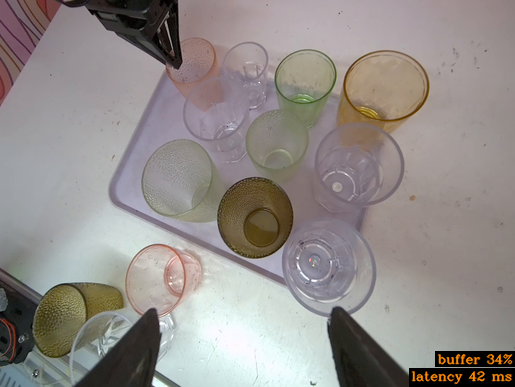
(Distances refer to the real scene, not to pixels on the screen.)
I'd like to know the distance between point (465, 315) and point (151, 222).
approx 41.6 centimeters
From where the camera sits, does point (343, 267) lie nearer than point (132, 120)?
yes
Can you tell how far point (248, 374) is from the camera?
Maybe 27.6 centimeters.
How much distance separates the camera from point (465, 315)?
27.1 centimeters, roughly.
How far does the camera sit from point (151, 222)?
33.0 centimeters, roughly.
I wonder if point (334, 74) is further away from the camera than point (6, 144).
no
